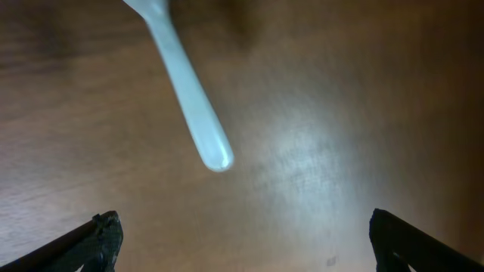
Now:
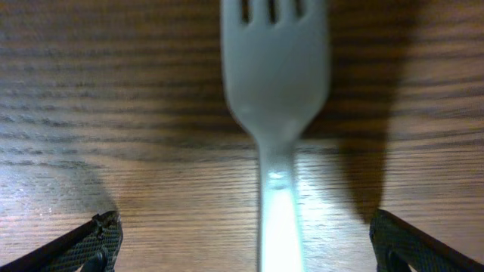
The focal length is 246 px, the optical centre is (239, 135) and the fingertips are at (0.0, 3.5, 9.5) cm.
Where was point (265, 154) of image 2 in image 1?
[153, 27]
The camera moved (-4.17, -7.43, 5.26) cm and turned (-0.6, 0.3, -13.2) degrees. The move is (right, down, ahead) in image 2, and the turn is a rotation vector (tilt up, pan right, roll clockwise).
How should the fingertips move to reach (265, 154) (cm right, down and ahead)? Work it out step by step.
In image 1: (153, 27)
Lens distortion: small
Corrected for the turn = (153, 27) rotated by (0.6, -0.3, 13.2) degrees = (179, 7)
Shift in y = 7 - 154 = -147 px
Pixels from centre = 7 - 135 = -128 px
Depth = (focal length · move down - pixels from centre · move ahead) / shift = (246 · (-7.43) - (-128) · 5.26) / (-147) = (-1827.78 - (-673.28)) / (-147) = -1154.5 / (-147) = 7.9 cm
Right of the camera = (x - centre x) · depth / focal length = (265 - 239) · 7.9 / 246 = 0.8 cm
Down from the camera = (y - centre y) · depth / focal length = (154 - 135) · 7.9 / 246 = 0.6 cm
From the fingertips = (right, down, depth) - fingertips = (0.8, 0.6, 7.9) - (0.0, 3.5, 9.5) = (0.8, -2.9, -1.6) cm
If I closed now, would that point be between the fingertips? no
